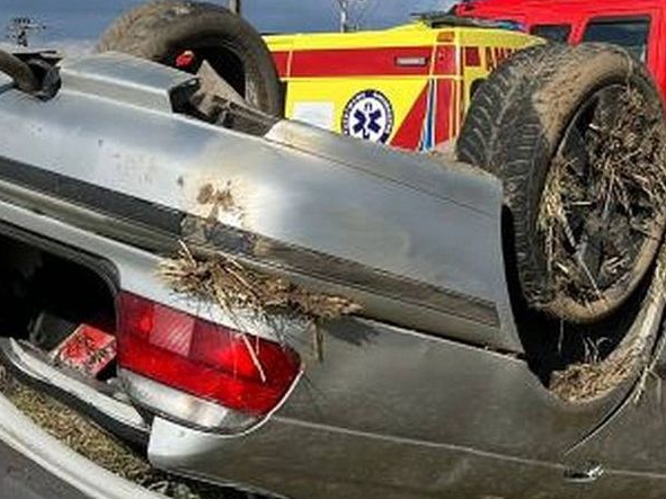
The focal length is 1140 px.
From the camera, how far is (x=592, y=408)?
2.34 metres

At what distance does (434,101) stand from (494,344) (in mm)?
7058

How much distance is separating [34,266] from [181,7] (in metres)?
0.77

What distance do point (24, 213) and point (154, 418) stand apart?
47 centimetres

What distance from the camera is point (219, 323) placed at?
1851 millimetres

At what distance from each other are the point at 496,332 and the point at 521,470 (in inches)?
14.2

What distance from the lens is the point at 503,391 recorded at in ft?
7.01

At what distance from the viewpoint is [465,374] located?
2067mm

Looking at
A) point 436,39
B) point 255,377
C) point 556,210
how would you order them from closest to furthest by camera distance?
1. point 255,377
2. point 556,210
3. point 436,39

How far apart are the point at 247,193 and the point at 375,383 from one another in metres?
0.41

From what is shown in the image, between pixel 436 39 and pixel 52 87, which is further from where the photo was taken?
pixel 436 39

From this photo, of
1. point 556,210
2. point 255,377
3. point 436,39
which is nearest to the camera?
point 255,377

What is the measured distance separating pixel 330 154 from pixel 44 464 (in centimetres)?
120

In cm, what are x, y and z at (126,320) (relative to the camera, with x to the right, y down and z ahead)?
(-35, 12, 196)

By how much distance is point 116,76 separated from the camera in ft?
6.81

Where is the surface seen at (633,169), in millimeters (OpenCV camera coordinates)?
(647, -173, 2422)

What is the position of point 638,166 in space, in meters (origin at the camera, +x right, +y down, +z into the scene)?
(0.66, -0.18, 2.43)

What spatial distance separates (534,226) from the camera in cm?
216

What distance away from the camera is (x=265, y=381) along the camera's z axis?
1.88 metres

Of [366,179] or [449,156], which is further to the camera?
[449,156]

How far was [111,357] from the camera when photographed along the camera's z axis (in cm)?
283

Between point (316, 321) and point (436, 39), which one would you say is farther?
point (436, 39)

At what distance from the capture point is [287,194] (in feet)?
6.02
